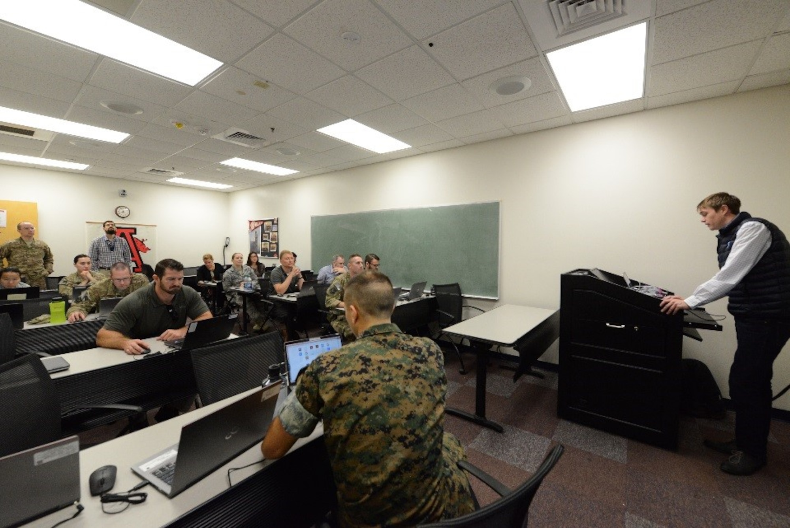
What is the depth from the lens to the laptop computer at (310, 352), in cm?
169.7
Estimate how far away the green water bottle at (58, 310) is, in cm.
262.3
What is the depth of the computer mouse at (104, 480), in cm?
102.6
